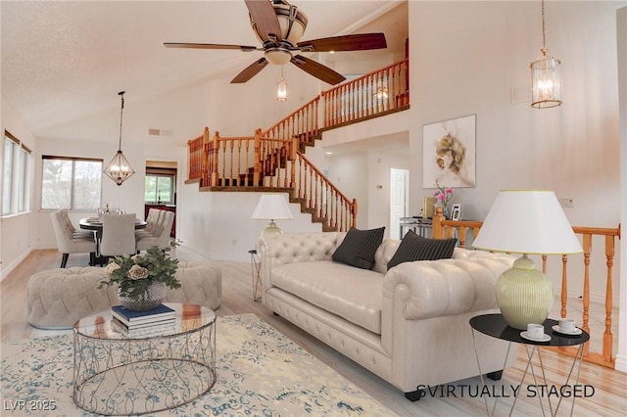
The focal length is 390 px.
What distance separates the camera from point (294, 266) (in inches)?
143

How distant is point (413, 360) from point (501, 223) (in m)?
0.86

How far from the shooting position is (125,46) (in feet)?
14.5

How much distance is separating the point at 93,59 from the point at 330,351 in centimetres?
414

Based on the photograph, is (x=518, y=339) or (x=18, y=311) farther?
(x=18, y=311)

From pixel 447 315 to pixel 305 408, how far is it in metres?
0.93

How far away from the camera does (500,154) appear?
520 centimetres

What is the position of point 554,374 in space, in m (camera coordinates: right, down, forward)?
(1.60, 1.10, 2.59)

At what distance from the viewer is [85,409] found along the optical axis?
204 cm

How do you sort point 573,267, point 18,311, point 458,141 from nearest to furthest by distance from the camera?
point 18,311
point 573,267
point 458,141

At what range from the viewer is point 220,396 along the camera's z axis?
2.21 m

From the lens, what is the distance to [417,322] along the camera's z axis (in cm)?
211

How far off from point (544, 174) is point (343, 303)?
11.5ft

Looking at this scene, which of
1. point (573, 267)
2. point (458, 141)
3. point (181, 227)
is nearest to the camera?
point (573, 267)

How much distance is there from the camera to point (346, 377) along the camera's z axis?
98.7 inches

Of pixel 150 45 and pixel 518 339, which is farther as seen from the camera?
pixel 150 45

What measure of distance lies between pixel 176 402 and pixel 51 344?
1516 millimetres

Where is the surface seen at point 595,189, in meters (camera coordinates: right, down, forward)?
(3.14, -0.21, 4.35)

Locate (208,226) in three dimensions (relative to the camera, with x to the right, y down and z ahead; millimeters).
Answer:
(-2010, 346, 7449)

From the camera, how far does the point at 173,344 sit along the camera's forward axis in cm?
300

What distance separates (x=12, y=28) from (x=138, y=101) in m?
5.56

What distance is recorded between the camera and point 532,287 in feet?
6.08

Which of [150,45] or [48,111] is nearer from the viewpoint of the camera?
[150,45]
